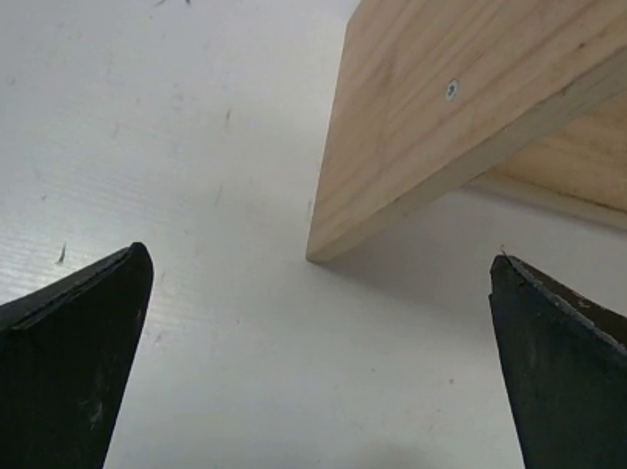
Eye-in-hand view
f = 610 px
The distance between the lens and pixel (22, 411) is 3.8 inches.
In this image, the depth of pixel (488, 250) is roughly 18.5 inches.
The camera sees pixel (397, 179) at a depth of 11.1 inches.
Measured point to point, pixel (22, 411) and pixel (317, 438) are 13.1 inches apart.
